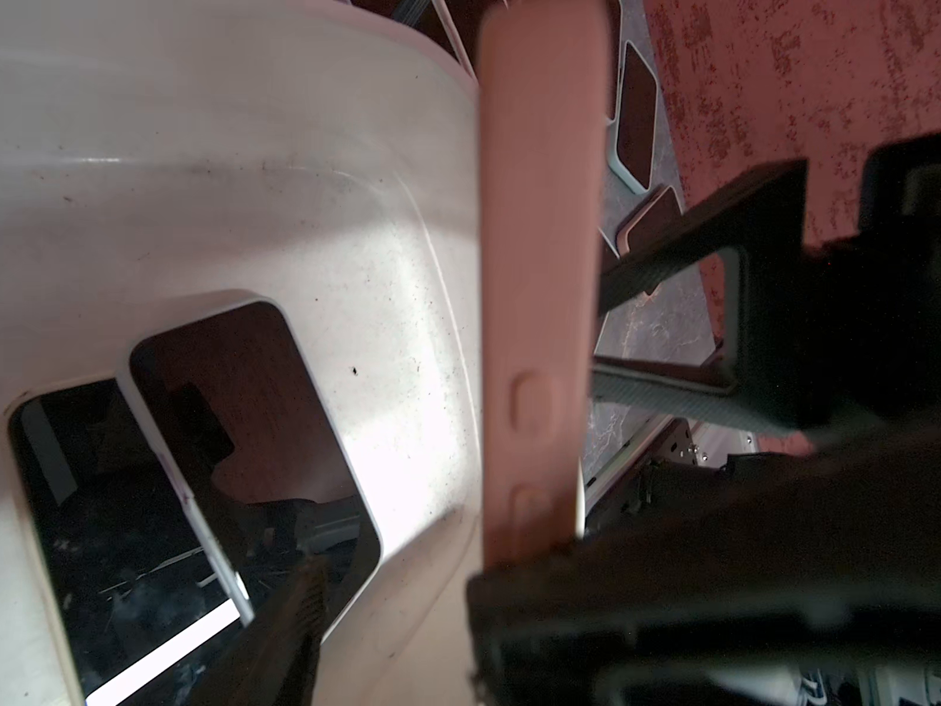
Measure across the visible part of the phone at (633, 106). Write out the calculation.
Real size ≈ 15.4 cm
Edge pixels: (627, 185), (638, 51)
Size in pixels = √((638 - 627)² + (185 - 51)²) = 134 px
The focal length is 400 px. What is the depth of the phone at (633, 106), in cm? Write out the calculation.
Distance = focal length × real size / size in pixels = 400 × 15.4 / 134 = 46.0 cm
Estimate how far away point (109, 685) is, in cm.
15.0
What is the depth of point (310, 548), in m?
0.195
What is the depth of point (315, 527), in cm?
19.7
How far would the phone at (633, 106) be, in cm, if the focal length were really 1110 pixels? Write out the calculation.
Distance = focal length × real size / size in pixels = 1110 × 15.4 / 134 = 127.6 cm
